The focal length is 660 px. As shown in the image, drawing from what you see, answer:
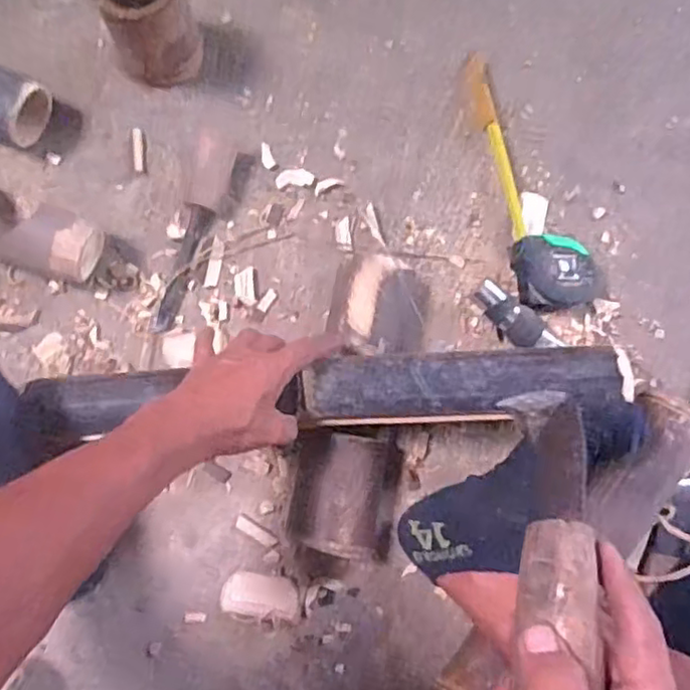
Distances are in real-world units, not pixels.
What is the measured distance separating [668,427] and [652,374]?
0.368 feet

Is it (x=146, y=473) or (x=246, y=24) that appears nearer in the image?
(x=146, y=473)

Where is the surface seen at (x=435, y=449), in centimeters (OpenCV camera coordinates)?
(8.9, 10.3, 66.2)

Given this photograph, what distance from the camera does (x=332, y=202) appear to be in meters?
0.702

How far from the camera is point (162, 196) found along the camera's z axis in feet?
2.242

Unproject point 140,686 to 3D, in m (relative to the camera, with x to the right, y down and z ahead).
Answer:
(-0.185, 0.306, 0.593)

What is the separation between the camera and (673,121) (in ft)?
2.573

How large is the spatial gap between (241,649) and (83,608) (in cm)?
15.0

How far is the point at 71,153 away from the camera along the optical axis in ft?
2.234

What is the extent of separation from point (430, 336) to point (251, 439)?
257 mm

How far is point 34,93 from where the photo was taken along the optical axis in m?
0.628

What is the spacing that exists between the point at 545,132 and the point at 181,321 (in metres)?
0.463

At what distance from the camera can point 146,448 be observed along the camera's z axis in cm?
41.4

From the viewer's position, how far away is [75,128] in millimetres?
687

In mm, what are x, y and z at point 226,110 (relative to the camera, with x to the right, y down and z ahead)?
(-130, -257, 709)

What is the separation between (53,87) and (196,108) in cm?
15.3

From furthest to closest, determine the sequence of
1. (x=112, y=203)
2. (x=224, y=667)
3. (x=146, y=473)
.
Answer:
1. (x=112, y=203)
2. (x=224, y=667)
3. (x=146, y=473)

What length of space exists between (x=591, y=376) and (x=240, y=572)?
36.4 cm

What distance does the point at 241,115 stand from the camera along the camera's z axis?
0.710m

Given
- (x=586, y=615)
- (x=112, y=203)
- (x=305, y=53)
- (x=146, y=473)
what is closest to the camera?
(x=586, y=615)

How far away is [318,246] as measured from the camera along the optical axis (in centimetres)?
69.3

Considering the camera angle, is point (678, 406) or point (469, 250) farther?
point (469, 250)

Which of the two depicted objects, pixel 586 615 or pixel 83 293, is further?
pixel 83 293
